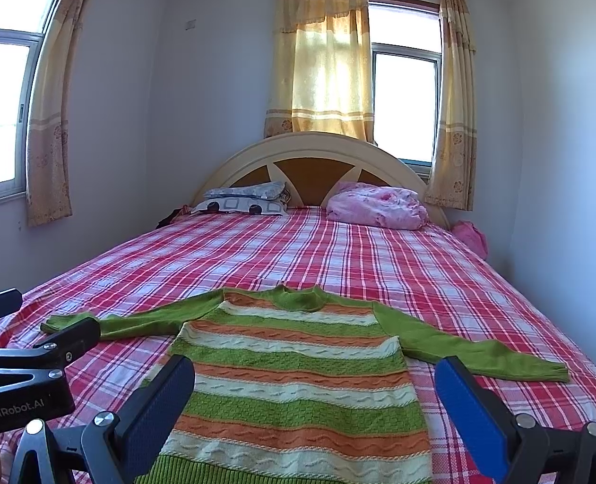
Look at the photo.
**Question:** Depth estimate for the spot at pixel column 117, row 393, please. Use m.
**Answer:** 0.32 metres.

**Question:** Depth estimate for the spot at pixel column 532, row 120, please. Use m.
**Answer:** 1.44 metres.

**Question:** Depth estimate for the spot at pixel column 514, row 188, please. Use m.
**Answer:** 1.72 metres.

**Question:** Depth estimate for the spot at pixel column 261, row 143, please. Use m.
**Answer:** 1.98 metres.

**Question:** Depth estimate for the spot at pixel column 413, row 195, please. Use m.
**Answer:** 1.55 metres.

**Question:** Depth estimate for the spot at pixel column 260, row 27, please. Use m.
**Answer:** 1.81 metres.

